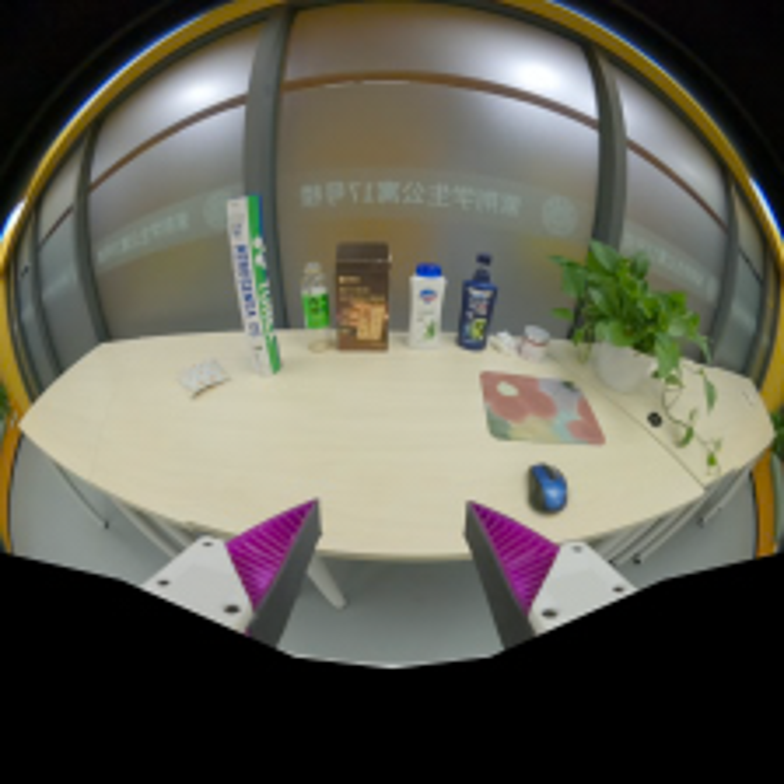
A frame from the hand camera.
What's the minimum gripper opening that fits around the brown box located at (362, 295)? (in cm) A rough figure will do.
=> Just about 11 cm.
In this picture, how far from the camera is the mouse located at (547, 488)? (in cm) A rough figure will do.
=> Around 38 cm.
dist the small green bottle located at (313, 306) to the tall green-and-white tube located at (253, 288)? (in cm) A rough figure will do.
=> Best guess: 16 cm.
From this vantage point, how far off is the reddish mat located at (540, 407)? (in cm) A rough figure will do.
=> Estimated at 57 cm.
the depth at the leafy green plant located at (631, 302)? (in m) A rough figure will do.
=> It's 0.51 m away.
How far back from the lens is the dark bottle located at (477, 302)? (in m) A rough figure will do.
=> Around 0.66 m.
